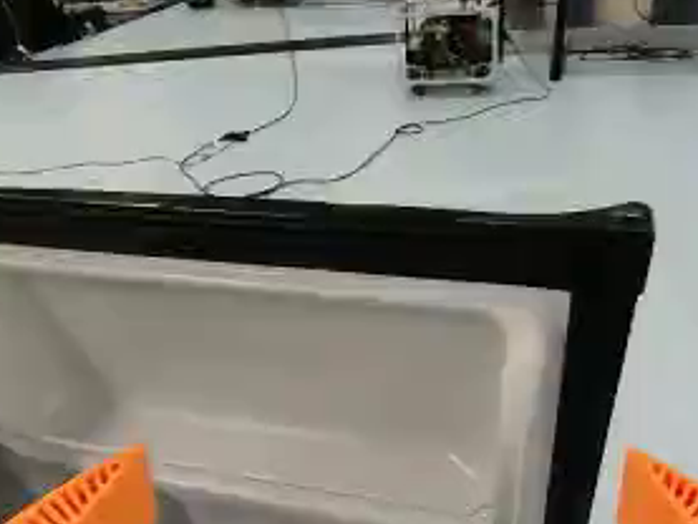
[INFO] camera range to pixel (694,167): 2.22 m.
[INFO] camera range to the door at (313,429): 0.41 m.
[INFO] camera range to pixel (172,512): 0.43 m.
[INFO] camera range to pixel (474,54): 3.13 m.
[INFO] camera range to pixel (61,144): 3.18 m.
